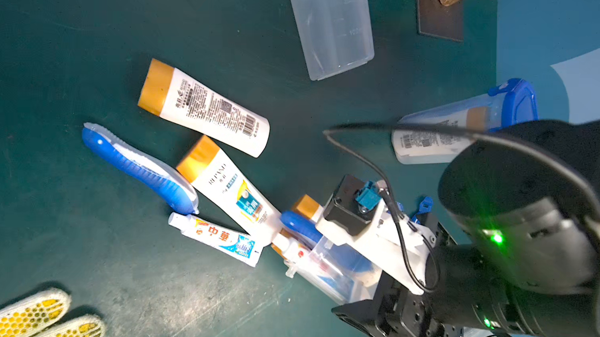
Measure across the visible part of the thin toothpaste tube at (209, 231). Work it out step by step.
True span ≈ 10.2 cm
Endpoints: (171, 214), (260, 255)
Span in the image = sqrt((260 - 171)^2 + (255 - 214)^2) = 98 px
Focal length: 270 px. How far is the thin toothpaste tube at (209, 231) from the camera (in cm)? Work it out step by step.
Distance = focal length * true span / span in the image = 270 * 10.2 / 98 = 28.1 cm
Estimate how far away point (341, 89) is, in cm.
34.9
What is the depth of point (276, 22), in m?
0.295
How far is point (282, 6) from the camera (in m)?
0.298
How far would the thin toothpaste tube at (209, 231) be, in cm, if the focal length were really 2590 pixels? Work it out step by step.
Distance = focal length * true span / span in the image = 2590 * 10.2 / 98 = 269.6 cm
